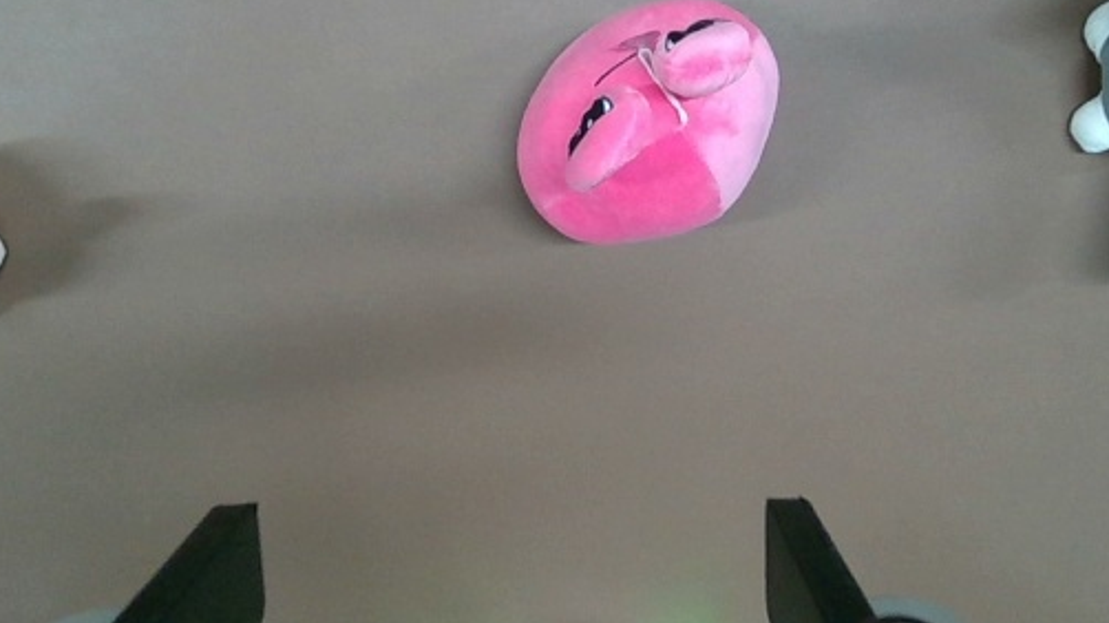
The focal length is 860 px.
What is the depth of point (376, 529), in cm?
72.6
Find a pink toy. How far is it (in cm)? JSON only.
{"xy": [646, 122], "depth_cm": 48.1}
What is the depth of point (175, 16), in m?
0.65
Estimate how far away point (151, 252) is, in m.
0.68
